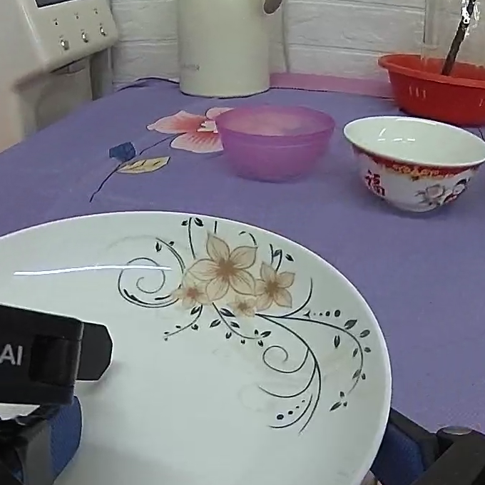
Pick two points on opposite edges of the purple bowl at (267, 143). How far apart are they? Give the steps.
Physical size ≈ 8.5 cm
Edges: (222, 143), (328, 143)
Size in pixels = 328 − 222 = 106 px
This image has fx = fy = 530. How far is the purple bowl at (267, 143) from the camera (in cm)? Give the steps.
Distance = focal length × physical size ÷ size in pixels = 530 × 8.5 ÷ 106 = 42.5 cm
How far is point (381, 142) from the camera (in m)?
0.411
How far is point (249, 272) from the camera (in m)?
0.181
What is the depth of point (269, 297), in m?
0.175
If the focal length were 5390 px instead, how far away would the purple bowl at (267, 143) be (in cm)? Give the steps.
Distance = focal length × physical size ÷ size in pixels = 5390 × 8.5 ÷ 106 = 432.2 cm
